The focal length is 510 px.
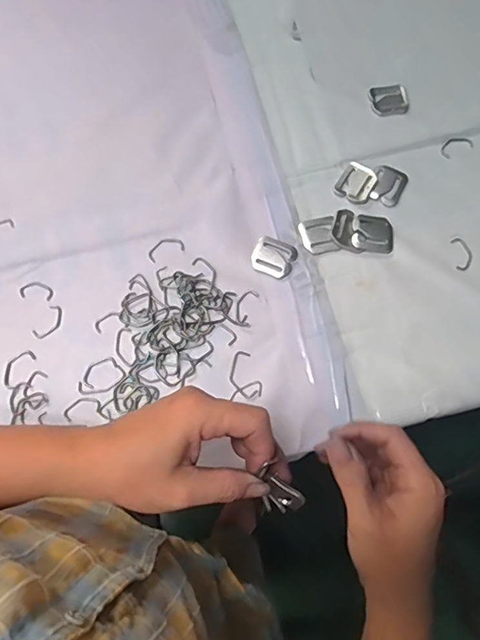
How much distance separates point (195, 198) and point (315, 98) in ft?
0.555

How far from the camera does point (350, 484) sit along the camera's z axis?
309 mm

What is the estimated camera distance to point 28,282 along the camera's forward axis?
1.571ft

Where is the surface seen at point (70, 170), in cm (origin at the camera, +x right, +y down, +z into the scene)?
(-16.9, -15.0, 50.7)

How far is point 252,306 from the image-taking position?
46.9 cm

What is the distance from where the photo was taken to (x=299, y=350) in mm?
456

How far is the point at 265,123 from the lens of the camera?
1.719ft

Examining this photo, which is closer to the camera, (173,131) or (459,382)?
(459,382)

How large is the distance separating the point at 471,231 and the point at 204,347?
0.916 ft

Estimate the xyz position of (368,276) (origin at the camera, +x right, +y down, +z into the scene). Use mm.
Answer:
(120, -41, 475)

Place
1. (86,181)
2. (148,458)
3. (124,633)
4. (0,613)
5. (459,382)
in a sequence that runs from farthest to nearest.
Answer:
(86,181), (459,382), (148,458), (124,633), (0,613)

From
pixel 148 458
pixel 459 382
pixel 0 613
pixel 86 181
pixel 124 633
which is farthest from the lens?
pixel 86 181

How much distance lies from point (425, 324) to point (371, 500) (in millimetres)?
207

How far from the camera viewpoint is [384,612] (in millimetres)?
309

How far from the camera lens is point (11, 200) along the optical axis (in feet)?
1.652

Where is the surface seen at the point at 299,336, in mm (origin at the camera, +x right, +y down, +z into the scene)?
(54, 15, 460)

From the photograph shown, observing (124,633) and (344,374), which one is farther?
(344,374)

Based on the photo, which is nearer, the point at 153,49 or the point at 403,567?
the point at 403,567

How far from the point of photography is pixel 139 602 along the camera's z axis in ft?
0.918

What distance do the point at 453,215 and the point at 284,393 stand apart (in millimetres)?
241

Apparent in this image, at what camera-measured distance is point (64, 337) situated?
1.528 feet

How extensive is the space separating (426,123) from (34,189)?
401 millimetres

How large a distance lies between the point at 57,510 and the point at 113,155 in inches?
13.25
